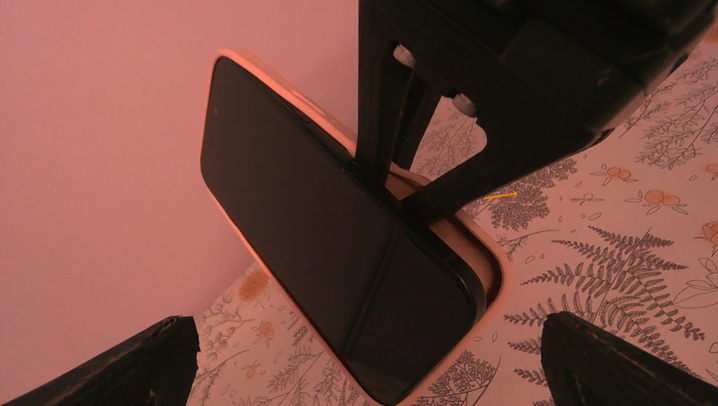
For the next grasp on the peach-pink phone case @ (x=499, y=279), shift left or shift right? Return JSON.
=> {"value": "right"}
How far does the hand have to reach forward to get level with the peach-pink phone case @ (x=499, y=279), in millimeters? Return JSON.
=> {"value_mm": 19}
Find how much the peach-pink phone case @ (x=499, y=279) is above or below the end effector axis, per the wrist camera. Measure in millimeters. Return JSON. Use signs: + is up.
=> {"up_mm": 4}
